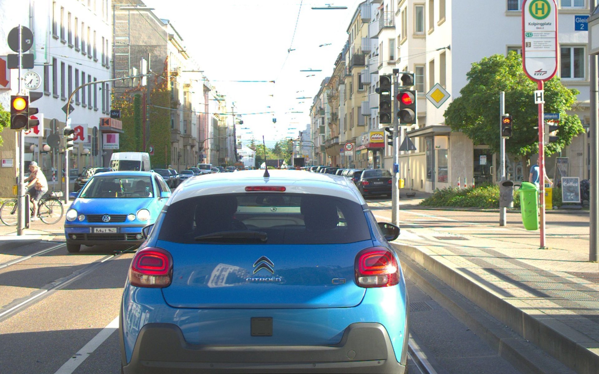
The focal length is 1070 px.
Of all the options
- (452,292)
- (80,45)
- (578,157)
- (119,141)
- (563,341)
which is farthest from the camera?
(119,141)

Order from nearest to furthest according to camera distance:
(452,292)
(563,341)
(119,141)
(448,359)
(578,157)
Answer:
(563,341)
(448,359)
(452,292)
(578,157)
(119,141)

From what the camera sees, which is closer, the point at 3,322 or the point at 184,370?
the point at 184,370

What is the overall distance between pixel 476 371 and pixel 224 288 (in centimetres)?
294

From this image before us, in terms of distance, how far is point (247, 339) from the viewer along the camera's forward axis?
5.88m

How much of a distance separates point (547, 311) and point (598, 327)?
33.9 inches

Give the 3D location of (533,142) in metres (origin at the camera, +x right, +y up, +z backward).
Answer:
(8.93, 1.53, -40.35)

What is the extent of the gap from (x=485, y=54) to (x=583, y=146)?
6181 millimetres

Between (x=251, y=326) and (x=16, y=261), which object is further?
(x=16, y=261)

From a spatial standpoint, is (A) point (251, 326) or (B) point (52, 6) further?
(B) point (52, 6)

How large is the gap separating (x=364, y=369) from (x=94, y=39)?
206ft

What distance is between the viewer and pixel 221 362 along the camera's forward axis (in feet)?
19.1

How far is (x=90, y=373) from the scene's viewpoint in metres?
7.87

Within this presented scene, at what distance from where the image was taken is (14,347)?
9.03m

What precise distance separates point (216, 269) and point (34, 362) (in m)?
3.03

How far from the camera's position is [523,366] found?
310 inches

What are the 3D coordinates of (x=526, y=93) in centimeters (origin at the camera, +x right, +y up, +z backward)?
(828, 321, -3869)

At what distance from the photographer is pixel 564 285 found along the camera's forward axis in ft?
36.4

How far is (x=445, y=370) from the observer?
811cm

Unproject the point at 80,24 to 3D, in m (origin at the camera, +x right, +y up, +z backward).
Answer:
(-12.64, 9.18, -62.33)

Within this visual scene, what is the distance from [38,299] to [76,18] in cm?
5040

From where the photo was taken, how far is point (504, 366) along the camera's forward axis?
8273mm

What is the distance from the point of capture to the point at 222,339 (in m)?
5.78
